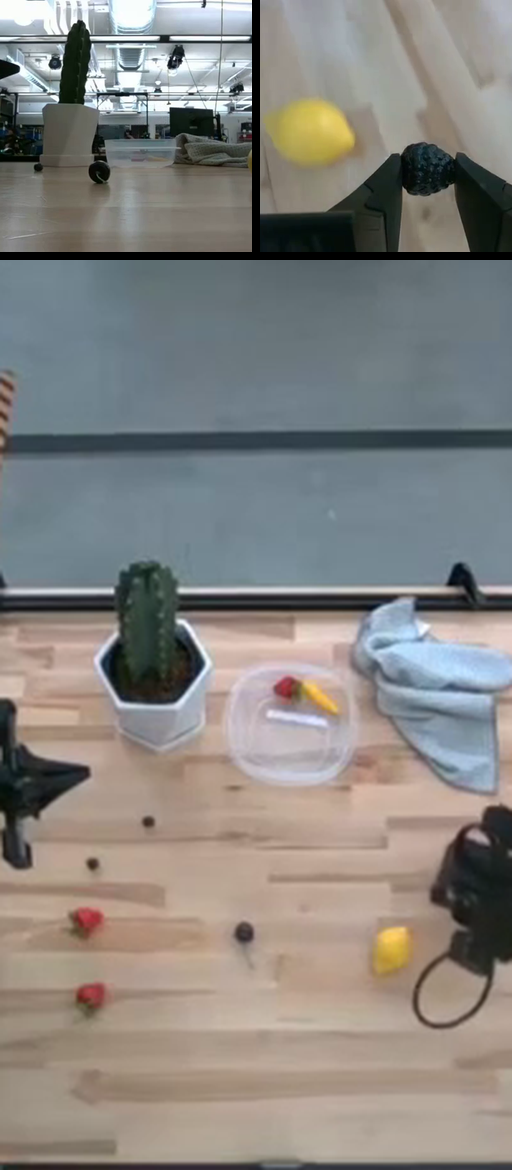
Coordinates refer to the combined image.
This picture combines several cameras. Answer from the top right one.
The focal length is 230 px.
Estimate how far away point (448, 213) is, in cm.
16.4
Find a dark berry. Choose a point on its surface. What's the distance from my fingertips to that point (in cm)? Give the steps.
Where the fingertips would meet: at (433, 165), depth ≈ 10.9 cm
Dark berry: at (427, 168), depth ≈ 9.5 cm
Forward = object depth − fingertip depth = 9.5 − 10.9 = -1.4 cm
Right of the fingertips ≈ -0.4 cm
Down from the fingertips ≈ -0.1 cm
Distance = √(forward² + right² + down²) = √((-1.4)² + (-0.4)² + (-0.1)²) = 1.5 cm
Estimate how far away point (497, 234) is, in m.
0.064
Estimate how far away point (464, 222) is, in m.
0.089
